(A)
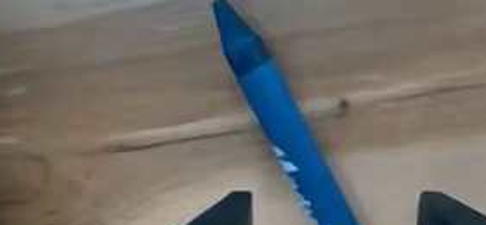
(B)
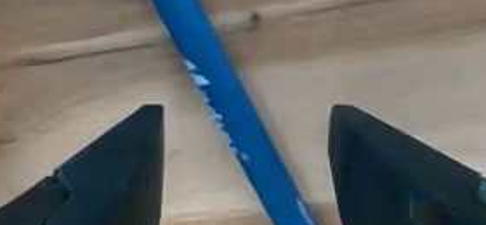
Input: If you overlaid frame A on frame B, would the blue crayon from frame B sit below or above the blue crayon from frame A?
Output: Above
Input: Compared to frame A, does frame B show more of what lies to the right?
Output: Yes
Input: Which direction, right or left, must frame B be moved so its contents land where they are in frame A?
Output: Right
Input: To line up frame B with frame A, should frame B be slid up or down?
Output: Down
